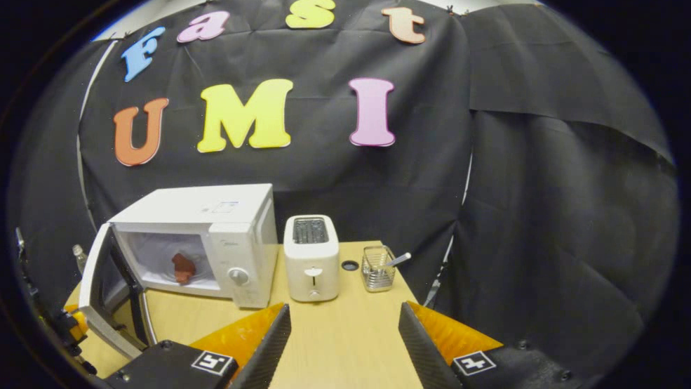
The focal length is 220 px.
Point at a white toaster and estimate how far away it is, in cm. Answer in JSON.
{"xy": [311, 257], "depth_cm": 47.5}
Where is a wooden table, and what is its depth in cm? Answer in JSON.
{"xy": [335, 362], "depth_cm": 36.1}
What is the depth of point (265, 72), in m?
0.65
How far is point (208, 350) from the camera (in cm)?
7.5
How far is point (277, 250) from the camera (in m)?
0.72
